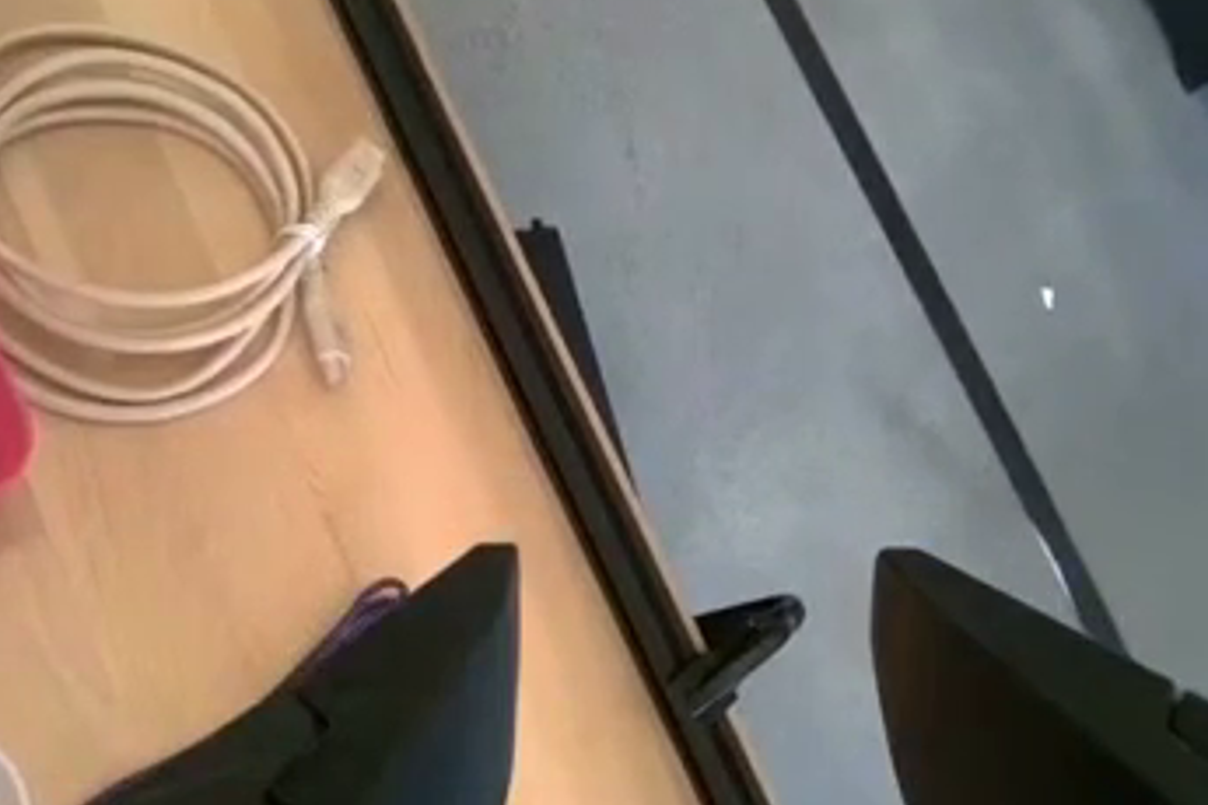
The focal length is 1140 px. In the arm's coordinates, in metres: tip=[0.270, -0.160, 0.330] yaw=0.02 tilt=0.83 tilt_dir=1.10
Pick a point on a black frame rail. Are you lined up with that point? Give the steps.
Black frame rail: pixel (446, 180)
Where the gripper would land if lowered straight down: (177, 754)
Error right in the picture ≈ 0.083 m
Error up in the picture ≈ 0.248 m
Picture right, in the arm's axes = (cos(yaw), sin(yaw)) = (cos(0.02), sin(0.02)) = (1.000, 0.020)
Picture up, in the arm's axes = (-sin(yaw), cos(yaw)) = (-0.020, 1.000)
Move = error right · picture right + error up · picture up = 0.083 · (1.000, 0.020) + 0.248 · (-0.020, 1.000) = (0.078, 0.250) m
New position = tip + move = (0.270, -0.160) + (0.078, 0.250) = (0.348, 0.090) m
Length of the move = √(0.078² + 0.250²) = 0.262 m
Lined up (within 0.02 m)? 0.262 ≥ 0.02, so no
